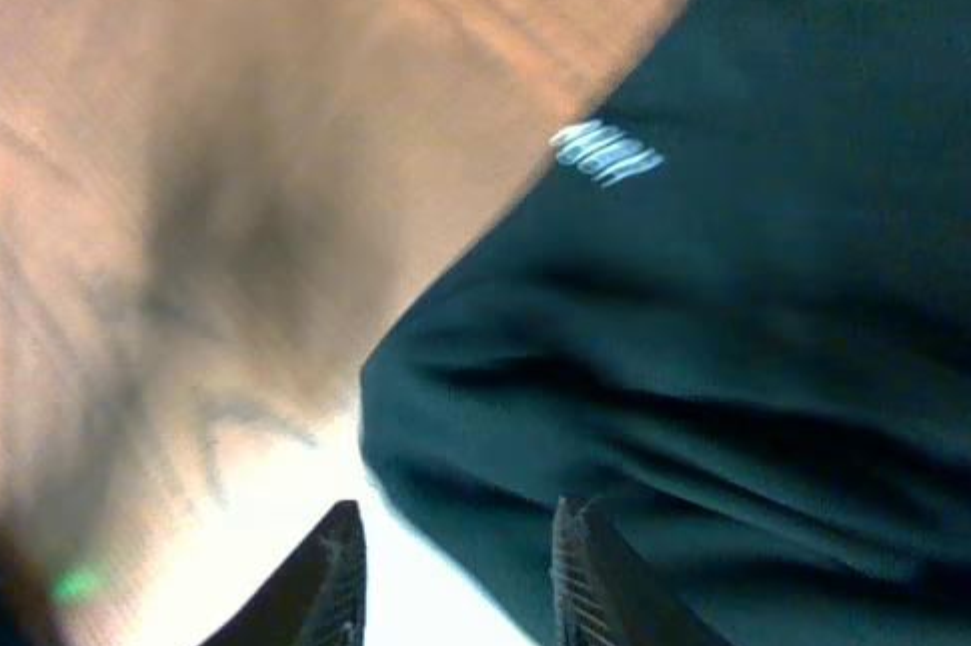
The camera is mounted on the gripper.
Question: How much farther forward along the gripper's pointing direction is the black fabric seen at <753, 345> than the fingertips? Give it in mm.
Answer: About 122 millimeters along the axis.

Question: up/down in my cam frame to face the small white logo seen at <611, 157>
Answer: Shift up, then it points at the small white logo seen at <611, 157>.

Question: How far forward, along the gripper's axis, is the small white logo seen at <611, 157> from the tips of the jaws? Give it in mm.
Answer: That'd be 183 millimeters.

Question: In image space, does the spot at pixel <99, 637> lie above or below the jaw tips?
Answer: In the 2D image, the spot at pixel <99, 637> is below the jaw tips.

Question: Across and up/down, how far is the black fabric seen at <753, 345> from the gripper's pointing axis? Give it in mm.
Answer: Aligning the claw with the black fabric seen at <753, 345> in gripper coordinates takes 99 millimeters to the right and 29 millimeters down.

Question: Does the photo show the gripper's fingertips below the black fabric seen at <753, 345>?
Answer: Yes.

